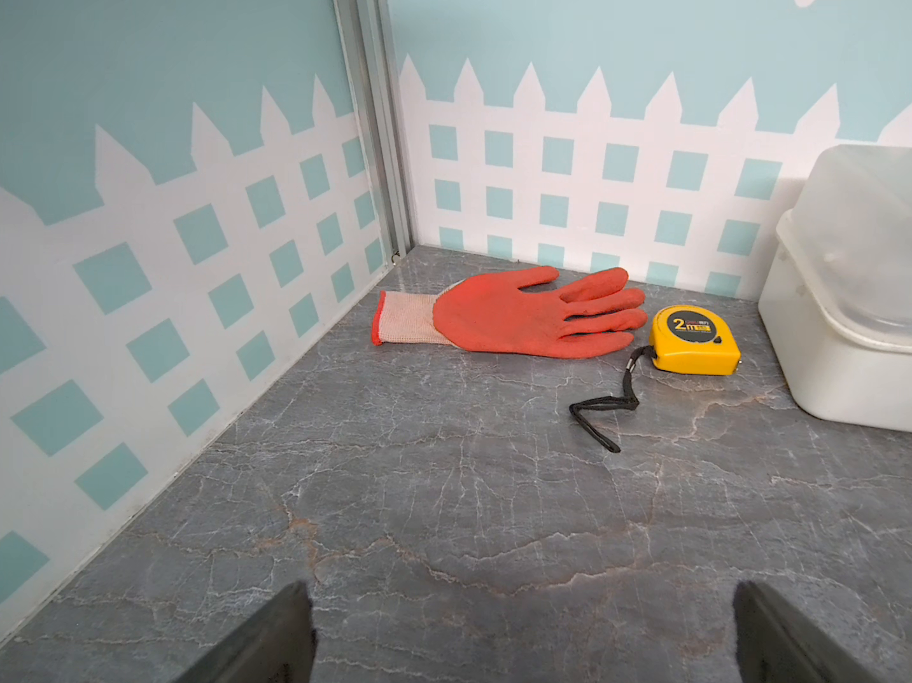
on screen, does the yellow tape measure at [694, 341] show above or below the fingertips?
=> above
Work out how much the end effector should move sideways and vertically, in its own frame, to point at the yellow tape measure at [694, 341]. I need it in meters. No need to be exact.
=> right by 0.13 m, down by 0.03 m
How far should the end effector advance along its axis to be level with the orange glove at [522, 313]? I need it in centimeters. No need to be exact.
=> about 27 cm
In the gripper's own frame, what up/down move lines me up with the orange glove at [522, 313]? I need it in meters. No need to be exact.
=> down by 0.03 m
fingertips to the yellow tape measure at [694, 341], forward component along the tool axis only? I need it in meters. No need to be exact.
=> about 0.22 m
